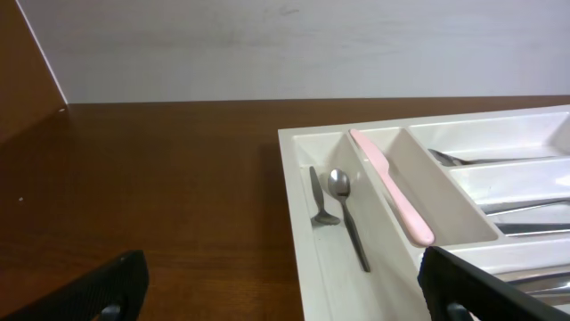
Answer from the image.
Estimate the camera's range to the surface at (478, 239). Answer in centimetres. Answer in JSON.
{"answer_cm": 26.1}
Calculate the distance from the surface at (187, 254) to the surface at (51, 127). Answer in centimetres. Answer in JSON.
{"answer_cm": 47.5}
What depth would a depth sensor at the camera report for the surface at (531, 217)? Answer in centimetres. Answer in JSON.
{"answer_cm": 32.0}
please estimate depth for the surface at (51, 127)
Answer in centimetres. Answer in JSON.
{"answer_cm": 56.3}
